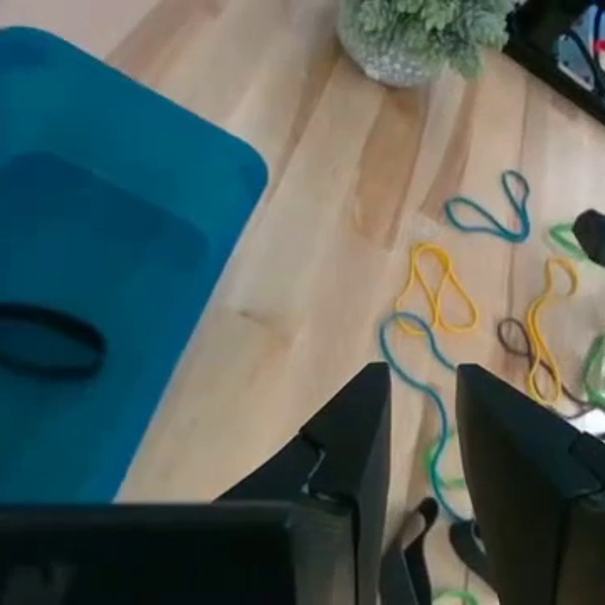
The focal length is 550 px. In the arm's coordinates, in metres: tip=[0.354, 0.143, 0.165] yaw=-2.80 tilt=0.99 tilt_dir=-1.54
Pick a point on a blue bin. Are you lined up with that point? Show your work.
Blue bin: at (52, 194)
Where the gripper would land if lowered vertically: (235, 530)
Offset right in the picture ≈ -0.117 m
Offset up in the picture ≈ 0.148 m
Picture right, in the arm's axes = (cos(yaw), sin(yaw)) = (cos(-2.80), sin(-2.80)) = (-0.942, -0.335)
Picture up, in the arm's axes = (-sin(yaw), cos(yaw)) = (0.335, -0.942)
Move = offset right * picture right + offset up * picture up = -0.117 * (-0.942, -0.335) + 0.148 * (0.335, -0.942) = (0.160, -0.100) m
Goal = tip + move = (0.354, 0.143) + (0.160, -0.100) = (0.514, 0.043) m
Distance to move = sqrt(0.160^2 + (-0.100)^2) = 0.189 m
Lined up (within 0.02 m)? 0.189 >= 0.02, so no
